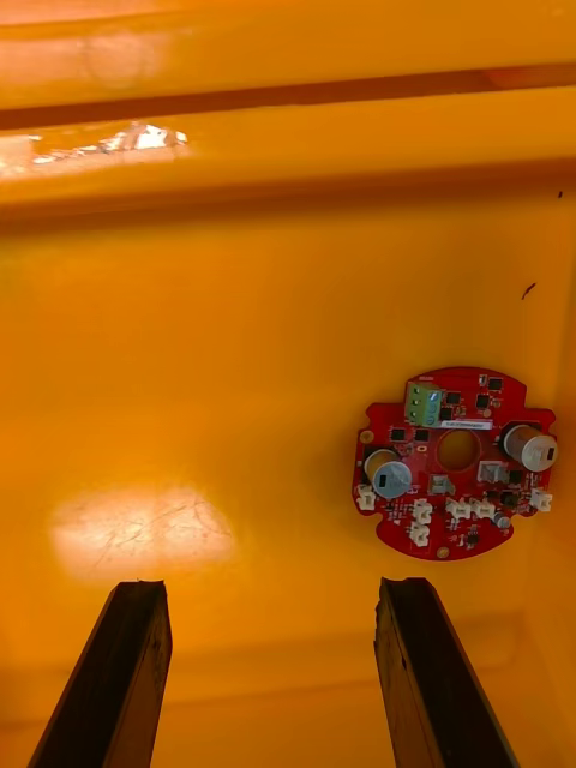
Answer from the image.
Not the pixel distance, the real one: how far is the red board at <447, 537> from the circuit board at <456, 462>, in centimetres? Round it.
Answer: Straight line: 3 centimetres.
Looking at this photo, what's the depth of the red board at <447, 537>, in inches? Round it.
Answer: Roughly 8 inches.
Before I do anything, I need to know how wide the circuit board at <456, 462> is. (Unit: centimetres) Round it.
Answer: About 9 centimetres.
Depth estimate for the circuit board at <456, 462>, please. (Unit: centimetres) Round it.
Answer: Estimated at 21 centimetres.
